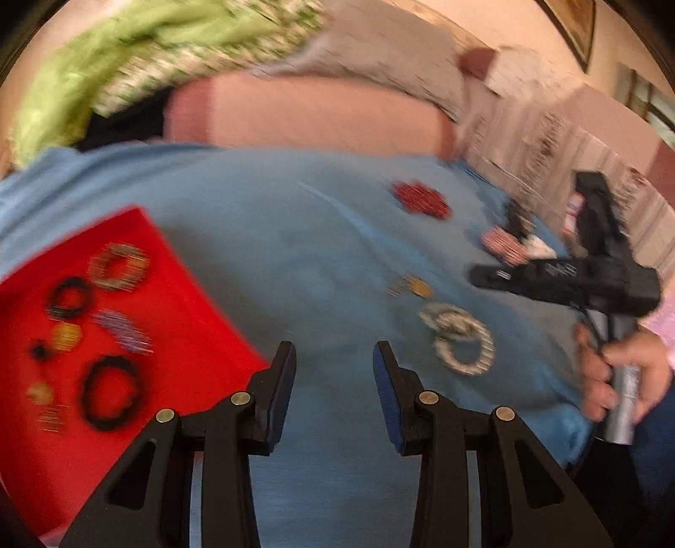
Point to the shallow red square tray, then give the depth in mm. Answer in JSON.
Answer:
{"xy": [177, 270], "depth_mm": 165}

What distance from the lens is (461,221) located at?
416 mm

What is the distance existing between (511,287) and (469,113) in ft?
2.613

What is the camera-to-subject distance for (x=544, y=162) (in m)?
0.473

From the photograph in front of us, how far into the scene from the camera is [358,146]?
1.915 ft

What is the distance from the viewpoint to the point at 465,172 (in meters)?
0.678

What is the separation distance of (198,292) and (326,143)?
522 millimetres

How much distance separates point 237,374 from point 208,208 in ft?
0.697

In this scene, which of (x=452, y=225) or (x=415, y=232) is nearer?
(x=415, y=232)

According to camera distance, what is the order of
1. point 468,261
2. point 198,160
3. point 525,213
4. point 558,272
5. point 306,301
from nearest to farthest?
point 558,272, point 306,301, point 468,261, point 198,160, point 525,213

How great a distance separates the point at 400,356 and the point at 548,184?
668 millimetres

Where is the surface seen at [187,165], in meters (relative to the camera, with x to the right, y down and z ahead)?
(-0.249, -0.195, 0.353)

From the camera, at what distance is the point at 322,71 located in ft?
1.486

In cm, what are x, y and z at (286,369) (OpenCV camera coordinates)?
(-1.9, 3.3, 9.4)

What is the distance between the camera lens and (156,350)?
14.7 centimetres

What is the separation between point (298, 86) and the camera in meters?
0.452

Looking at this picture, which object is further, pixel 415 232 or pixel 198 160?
pixel 198 160

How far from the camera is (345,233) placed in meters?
0.303
